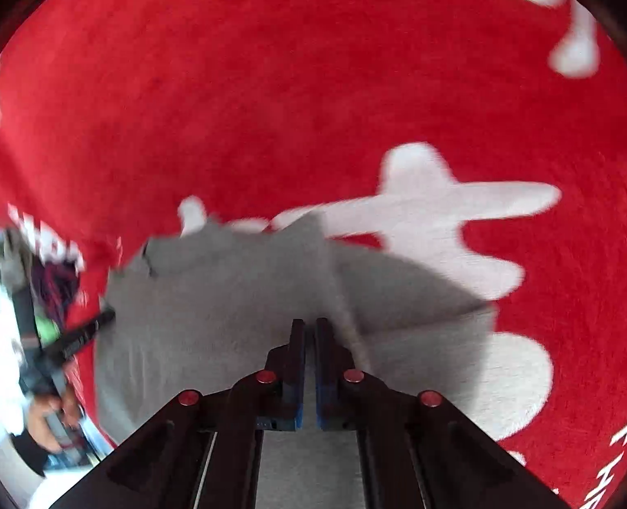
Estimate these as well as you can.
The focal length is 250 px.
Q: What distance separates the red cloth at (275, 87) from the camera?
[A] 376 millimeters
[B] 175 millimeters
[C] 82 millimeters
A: [C]
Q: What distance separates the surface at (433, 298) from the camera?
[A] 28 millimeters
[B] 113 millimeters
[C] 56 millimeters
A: [B]
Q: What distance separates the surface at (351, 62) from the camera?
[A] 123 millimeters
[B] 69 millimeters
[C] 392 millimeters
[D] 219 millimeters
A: [B]
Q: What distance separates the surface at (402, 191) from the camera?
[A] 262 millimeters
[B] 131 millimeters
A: [B]
